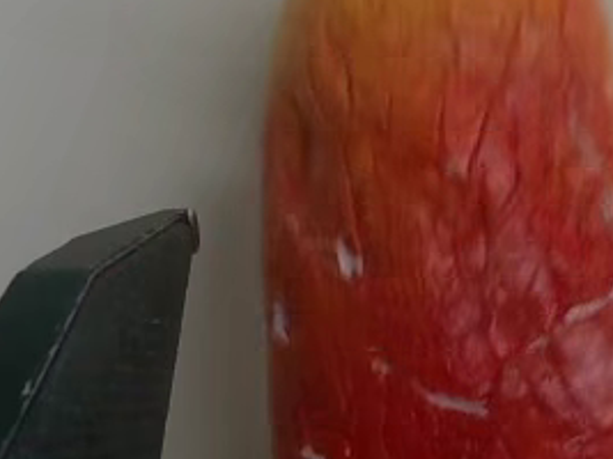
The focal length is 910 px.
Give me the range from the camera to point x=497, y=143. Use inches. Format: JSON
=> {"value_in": 3.5}
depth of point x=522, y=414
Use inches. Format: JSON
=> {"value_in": 3.1}
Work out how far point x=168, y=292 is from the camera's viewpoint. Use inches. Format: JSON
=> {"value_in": 3.5}
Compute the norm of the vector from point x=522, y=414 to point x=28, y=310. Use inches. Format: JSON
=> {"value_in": 1.6}
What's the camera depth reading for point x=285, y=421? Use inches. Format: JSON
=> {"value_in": 3.4}
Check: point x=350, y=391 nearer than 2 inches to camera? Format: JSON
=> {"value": false}
